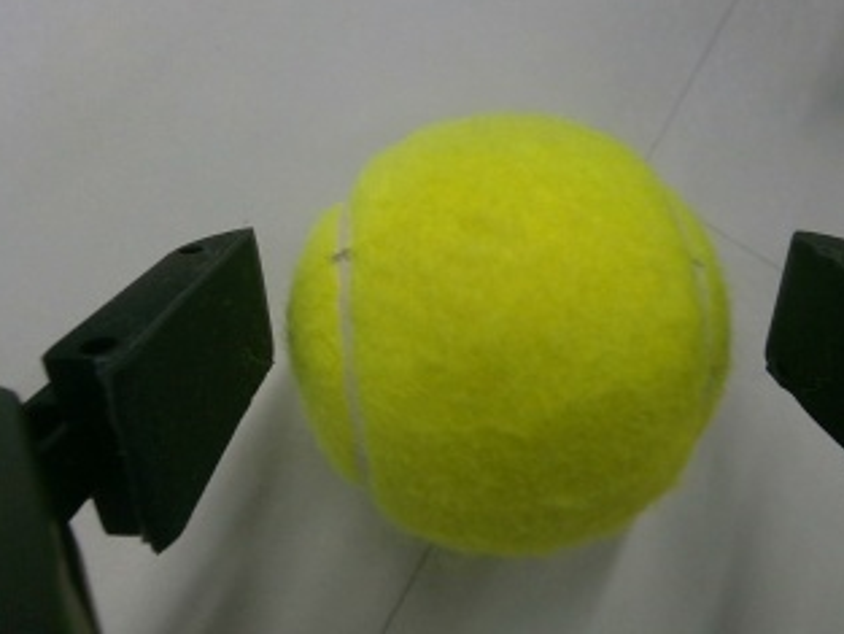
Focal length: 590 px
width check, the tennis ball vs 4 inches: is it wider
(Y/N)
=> N.
